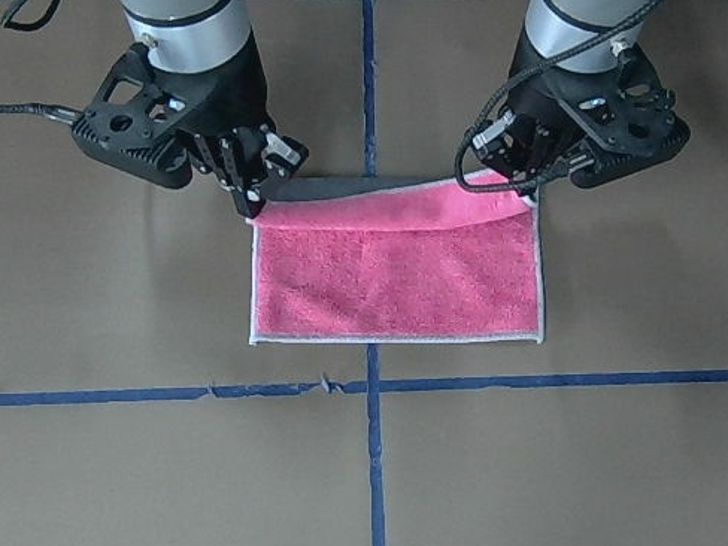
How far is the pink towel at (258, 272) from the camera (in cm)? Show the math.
Edge pixels: (251, 343), (266, 202)
Actual span ~ 11.7 cm
Span in pixels = sqrt((266 - 251)**2 + (343 - 202)**2) = 142 px
Focal length ~ 1030 px
Depth = focal length * actual span / span in pixels = 1030 * 11.7 / 142 = 84.9 cm
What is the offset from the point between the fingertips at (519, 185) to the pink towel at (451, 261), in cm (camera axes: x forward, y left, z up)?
2.5, 5.7, -6.3
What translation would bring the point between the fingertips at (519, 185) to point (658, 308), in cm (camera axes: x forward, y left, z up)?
2.2, -12.0, -10.3
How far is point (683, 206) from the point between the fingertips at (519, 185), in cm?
16.2
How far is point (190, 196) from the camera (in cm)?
89.5
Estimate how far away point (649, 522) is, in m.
0.801
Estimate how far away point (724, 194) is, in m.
0.924
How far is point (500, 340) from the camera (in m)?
0.854
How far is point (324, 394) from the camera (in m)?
0.830
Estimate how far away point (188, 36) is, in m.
0.642
